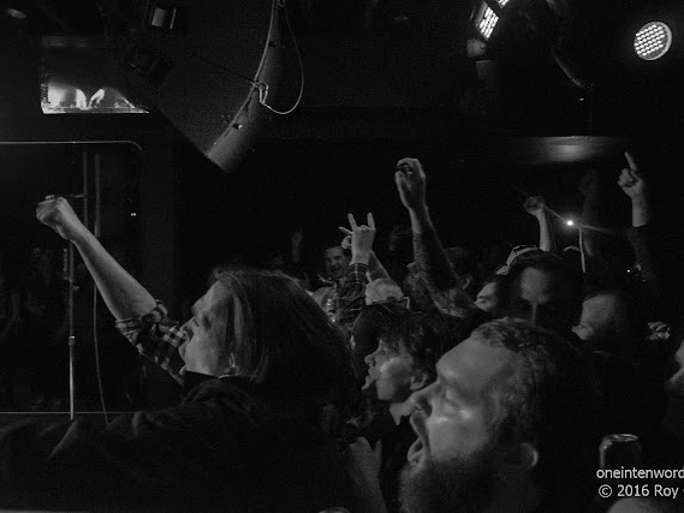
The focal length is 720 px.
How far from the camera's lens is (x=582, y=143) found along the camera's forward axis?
5001 millimetres

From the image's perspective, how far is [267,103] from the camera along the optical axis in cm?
358

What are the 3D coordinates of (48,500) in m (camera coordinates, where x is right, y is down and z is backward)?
(-0.50, 0.42, -1.24)

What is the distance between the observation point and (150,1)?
10.1 feet

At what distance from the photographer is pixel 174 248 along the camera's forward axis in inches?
203

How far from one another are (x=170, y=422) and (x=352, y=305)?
8.01ft

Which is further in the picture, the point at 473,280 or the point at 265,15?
the point at 473,280

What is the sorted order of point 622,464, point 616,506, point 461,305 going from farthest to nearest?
point 461,305
point 622,464
point 616,506

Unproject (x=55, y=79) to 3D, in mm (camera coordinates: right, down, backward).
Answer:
(-1962, -1212, -4969)

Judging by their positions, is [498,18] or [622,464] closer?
[622,464]

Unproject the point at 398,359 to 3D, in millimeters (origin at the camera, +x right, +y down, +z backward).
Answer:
(190, 348, -2419)

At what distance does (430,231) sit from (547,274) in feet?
1.95

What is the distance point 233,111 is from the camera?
3.17m

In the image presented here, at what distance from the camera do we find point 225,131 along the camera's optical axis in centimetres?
320

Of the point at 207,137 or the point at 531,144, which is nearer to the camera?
the point at 207,137

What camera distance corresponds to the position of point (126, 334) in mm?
2232

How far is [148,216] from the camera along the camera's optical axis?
5148mm

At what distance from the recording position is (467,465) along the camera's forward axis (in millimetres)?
1235

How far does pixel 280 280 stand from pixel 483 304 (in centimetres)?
160

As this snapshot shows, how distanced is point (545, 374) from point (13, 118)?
4666 millimetres

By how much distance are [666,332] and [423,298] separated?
1460mm

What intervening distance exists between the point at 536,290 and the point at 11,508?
1.79 meters

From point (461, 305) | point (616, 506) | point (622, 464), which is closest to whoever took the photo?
point (616, 506)
